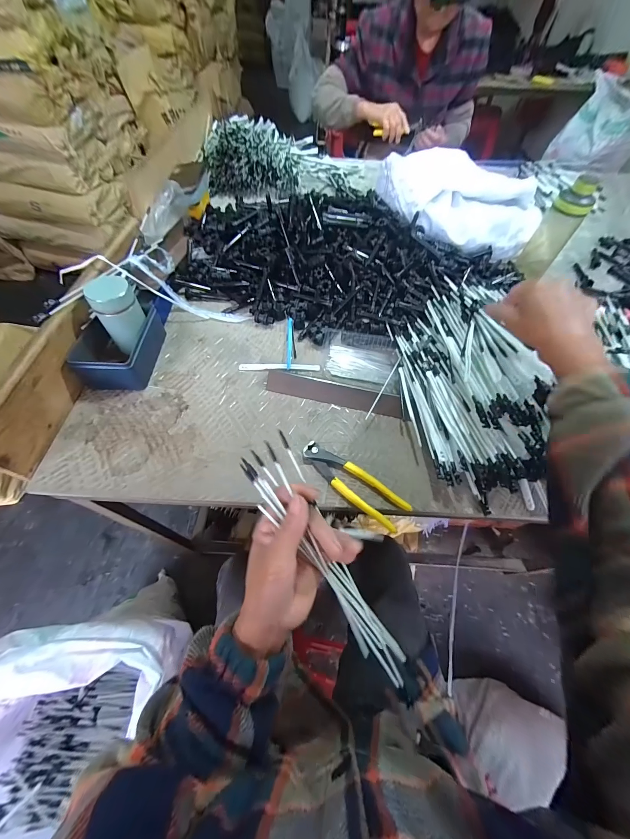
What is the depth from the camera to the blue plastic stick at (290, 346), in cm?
55.9
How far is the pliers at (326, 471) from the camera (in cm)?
41.3
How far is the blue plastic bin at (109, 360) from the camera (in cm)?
50.4
